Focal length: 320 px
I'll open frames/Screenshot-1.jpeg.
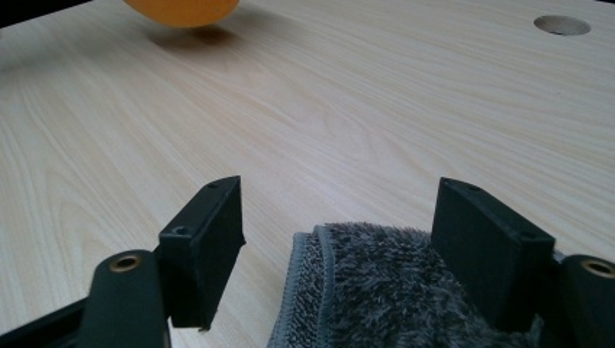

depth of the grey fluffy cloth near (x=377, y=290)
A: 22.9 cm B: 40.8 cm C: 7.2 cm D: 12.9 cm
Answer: D: 12.9 cm
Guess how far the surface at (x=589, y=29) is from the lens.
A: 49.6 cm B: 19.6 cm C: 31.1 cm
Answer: C: 31.1 cm
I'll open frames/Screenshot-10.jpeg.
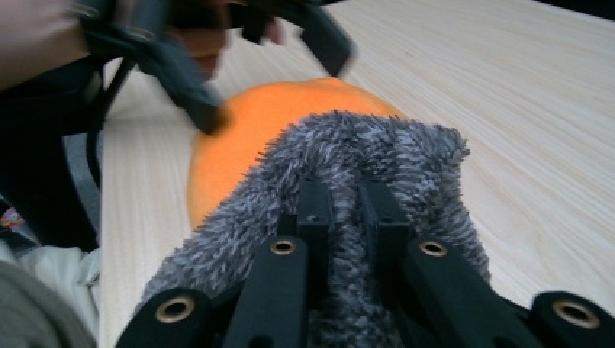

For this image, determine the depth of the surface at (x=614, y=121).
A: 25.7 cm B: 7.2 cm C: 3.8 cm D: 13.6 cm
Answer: A: 25.7 cm
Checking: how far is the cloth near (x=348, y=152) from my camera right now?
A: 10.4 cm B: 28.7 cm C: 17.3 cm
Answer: A: 10.4 cm
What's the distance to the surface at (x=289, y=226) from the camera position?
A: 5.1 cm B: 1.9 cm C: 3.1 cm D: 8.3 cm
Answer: D: 8.3 cm
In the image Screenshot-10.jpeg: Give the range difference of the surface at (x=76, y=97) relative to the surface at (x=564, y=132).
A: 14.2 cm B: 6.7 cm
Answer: B: 6.7 cm
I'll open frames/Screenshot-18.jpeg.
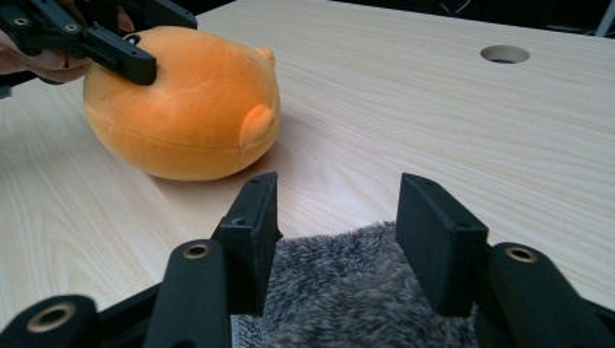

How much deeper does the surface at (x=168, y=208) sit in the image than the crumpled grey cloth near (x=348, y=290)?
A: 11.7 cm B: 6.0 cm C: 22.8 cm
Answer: A: 11.7 cm
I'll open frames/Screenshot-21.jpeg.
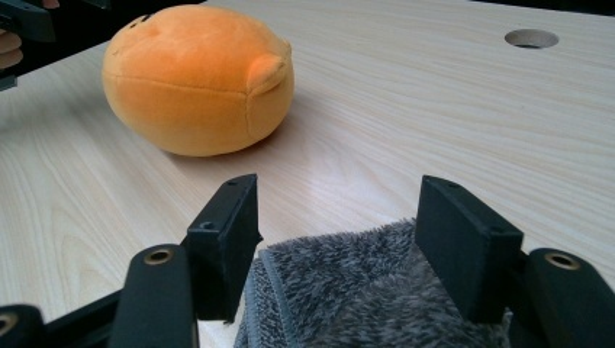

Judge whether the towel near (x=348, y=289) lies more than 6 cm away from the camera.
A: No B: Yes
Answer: B: Yes
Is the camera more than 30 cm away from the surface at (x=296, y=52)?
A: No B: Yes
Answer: B: Yes
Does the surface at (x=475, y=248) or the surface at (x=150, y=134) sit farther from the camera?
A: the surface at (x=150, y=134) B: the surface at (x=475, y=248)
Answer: A: the surface at (x=150, y=134)
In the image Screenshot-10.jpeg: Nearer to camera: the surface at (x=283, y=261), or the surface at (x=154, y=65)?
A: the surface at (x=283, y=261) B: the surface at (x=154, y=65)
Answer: A: the surface at (x=283, y=261)
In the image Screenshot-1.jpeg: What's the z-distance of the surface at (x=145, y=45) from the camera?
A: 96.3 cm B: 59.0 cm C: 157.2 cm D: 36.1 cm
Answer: D: 36.1 cm
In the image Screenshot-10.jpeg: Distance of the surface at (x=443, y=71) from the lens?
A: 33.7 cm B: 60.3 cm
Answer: A: 33.7 cm
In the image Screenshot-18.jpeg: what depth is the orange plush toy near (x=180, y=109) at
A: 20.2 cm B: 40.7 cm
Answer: A: 20.2 cm
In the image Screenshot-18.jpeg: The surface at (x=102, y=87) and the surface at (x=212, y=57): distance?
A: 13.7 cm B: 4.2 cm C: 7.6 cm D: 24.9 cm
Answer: C: 7.6 cm
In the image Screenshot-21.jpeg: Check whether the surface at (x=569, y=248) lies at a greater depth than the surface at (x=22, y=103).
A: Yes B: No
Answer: B: No
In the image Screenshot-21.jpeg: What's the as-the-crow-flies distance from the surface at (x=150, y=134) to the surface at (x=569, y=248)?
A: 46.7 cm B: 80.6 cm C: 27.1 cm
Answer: C: 27.1 cm
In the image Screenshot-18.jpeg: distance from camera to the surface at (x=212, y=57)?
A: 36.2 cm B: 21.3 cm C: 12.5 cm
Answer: B: 21.3 cm
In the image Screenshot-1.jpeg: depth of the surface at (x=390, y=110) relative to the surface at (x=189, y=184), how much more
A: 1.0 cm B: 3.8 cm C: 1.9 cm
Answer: B: 3.8 cm
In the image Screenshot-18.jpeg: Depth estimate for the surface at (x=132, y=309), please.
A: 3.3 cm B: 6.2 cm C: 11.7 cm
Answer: B: 6.2 cm
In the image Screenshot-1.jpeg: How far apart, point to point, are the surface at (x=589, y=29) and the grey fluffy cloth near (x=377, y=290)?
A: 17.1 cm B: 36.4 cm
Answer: B: 36.4 cm
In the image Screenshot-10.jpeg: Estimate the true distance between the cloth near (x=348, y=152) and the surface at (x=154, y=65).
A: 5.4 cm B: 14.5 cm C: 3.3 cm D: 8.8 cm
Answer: D: 8.8 cm
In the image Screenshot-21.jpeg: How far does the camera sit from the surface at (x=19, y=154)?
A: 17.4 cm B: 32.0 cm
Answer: B: 32.0 cm
